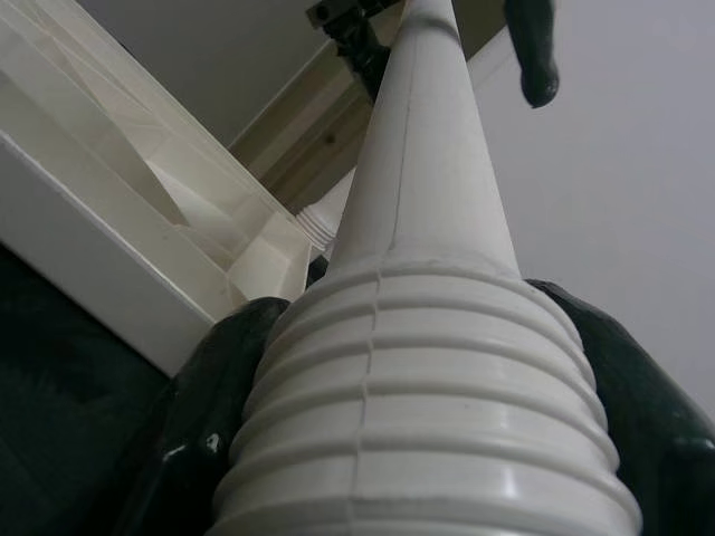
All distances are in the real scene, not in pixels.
> How much is the distance from the point at x=297, y=401 to the point at x=603, y=355?
Around 4.6 centimetres
> What distance is the point at x=221, y=198 from the camera at?
Around 40.7 centimetres
> Roughly how far is the point at x=625, y=337 from the point at x=361, y=317 in the actual scene?
Around 4.2 centimetres
> camera to the point at x=625, y=337 distance pls
Around 7.0 centimetres
